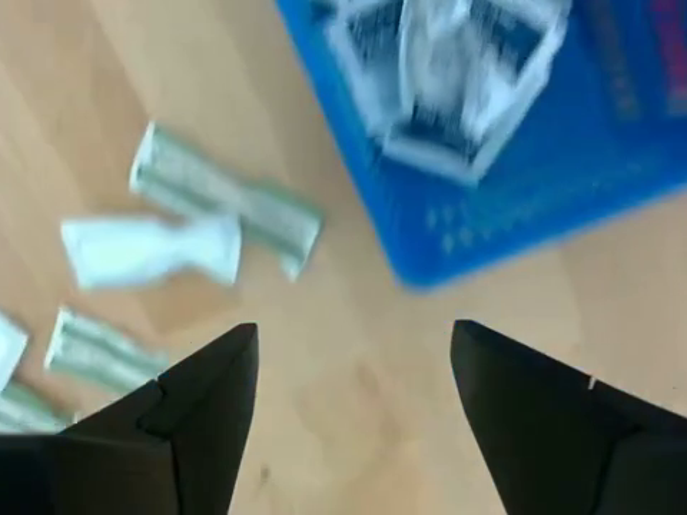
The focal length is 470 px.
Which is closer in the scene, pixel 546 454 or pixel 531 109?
pixel 546 454

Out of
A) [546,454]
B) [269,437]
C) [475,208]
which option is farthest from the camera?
[269,437]

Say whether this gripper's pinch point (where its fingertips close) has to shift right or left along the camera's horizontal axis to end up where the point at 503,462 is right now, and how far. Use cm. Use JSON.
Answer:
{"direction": "right", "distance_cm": 2.5}

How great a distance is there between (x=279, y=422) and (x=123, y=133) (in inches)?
6.26

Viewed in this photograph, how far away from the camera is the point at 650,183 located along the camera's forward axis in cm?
15.3

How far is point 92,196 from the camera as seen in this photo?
205mm

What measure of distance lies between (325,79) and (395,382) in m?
0.151

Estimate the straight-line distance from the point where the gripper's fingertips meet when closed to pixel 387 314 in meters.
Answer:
0.116

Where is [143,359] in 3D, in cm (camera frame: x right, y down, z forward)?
(-10.1, 5.2, 22.7)

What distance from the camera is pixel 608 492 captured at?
0.060m

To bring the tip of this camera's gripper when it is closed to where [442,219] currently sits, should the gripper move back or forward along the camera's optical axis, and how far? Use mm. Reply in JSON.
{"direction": "forward", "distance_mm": 81}

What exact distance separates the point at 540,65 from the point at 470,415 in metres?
0.135

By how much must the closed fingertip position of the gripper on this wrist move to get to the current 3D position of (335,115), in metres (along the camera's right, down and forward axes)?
(-0.006, -0.063, 0.034)

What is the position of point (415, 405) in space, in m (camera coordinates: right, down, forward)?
(0.036, 0.075, 0.236)

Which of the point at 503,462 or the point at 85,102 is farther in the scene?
the point at 85,102

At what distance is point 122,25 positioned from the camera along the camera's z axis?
0.190m

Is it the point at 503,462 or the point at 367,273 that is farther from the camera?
the point at 367,273

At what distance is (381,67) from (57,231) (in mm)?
163

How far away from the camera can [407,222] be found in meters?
0.184

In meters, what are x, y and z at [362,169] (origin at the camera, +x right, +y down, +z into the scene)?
(0.006, -0.028, 0.148)

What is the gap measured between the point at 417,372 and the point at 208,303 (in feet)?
0.352

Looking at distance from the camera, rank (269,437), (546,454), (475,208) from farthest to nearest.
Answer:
(269,437) > (475,208) > (546,454)

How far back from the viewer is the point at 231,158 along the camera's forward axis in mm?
205

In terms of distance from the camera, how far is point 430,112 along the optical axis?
0.181 meters

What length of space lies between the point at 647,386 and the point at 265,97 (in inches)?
8.84

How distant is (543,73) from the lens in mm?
175

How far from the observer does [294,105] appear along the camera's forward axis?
201 millimetres
